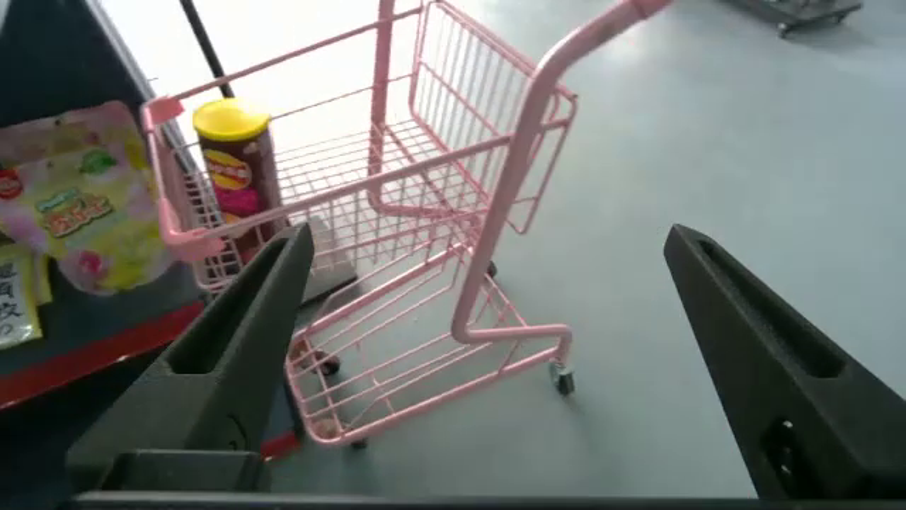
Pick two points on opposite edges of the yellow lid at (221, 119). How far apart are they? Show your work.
Real size: about 7.0 cm
Edges: (193, 119), (269, 119)
Size in the image = 269 - 193 = 76 px
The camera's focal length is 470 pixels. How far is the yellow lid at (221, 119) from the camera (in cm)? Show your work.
Distance = focal length * real size / size in the image = 470 * 7.0 / 76 = 43.3 cm
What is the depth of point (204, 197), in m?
0.61
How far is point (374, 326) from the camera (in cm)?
120.6
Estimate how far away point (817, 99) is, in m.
1.91
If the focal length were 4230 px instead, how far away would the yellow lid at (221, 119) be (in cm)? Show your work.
Distance = focal length * real size / size in the image = 4230 * 7.0 / 76 = 389.6 cm
